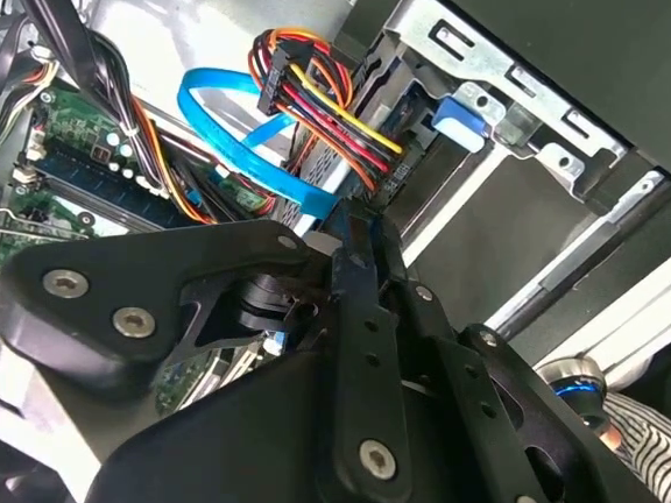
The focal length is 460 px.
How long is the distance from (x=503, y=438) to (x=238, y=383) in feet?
0.150

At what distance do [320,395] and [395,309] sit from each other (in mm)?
52

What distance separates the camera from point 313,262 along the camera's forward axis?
0.114 meters

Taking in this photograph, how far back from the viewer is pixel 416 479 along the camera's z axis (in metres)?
0.071

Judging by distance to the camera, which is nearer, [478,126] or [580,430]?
[580,430]

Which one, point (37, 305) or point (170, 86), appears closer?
point (37, 305)

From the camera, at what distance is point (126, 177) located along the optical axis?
11.51 inches

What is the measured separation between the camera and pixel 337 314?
90 mm

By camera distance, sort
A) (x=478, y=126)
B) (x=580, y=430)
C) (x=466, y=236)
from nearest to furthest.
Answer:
(x=580, y=430) < (x=478, y=126) < (x=466, y=236)

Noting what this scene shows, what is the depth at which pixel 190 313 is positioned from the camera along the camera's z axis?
92mm

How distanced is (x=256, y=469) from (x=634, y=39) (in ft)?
0.428

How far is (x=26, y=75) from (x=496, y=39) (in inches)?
9.48

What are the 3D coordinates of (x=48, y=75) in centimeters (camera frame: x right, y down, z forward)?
(-15.6, -9.6, 24.9)

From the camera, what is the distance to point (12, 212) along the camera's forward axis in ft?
0.974

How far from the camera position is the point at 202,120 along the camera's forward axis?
0.155m

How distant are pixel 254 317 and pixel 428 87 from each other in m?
0.089

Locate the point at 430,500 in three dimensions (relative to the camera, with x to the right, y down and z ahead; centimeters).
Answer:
(1.4, 3.8, 6.9)

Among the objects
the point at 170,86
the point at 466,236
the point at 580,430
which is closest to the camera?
the point at 580,430

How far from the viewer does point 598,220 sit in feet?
0.502

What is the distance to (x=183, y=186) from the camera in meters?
0.260

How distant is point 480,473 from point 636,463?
2.646 ft

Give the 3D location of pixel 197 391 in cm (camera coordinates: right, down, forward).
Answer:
(-9.5, 9.7, 31.6)
